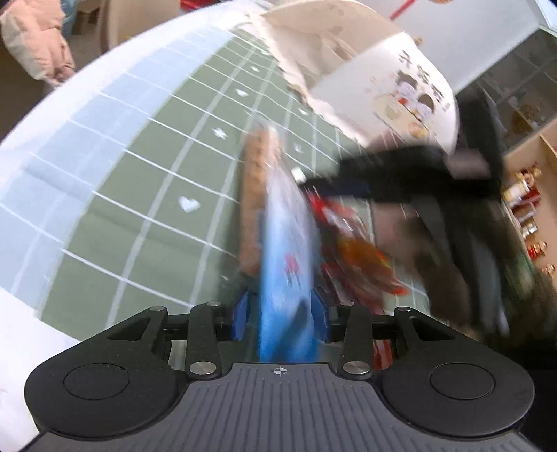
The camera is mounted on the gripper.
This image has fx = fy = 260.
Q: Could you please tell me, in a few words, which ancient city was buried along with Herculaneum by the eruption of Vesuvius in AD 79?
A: Pompeii
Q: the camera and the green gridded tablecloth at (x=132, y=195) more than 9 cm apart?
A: Yes.
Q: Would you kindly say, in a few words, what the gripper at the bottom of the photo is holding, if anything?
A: Nothing, its jaws are open
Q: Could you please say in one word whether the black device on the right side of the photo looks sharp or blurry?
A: Blurry
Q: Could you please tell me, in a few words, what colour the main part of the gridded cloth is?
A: Dark greyish green
